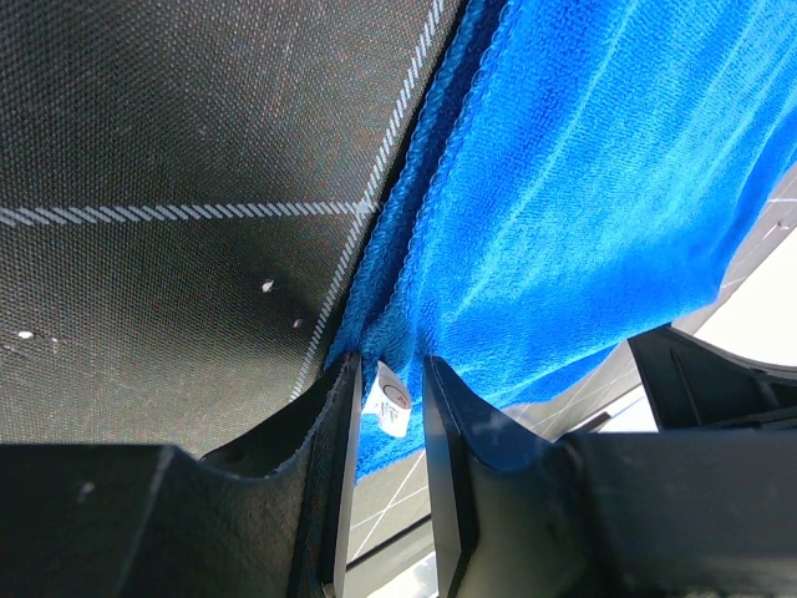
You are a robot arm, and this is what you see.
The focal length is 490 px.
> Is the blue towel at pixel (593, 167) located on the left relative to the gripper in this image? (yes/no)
No
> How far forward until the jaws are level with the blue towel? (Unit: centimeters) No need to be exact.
5 cm from the fingertips.
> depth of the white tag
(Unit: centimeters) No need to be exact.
Looks like 15 cm.
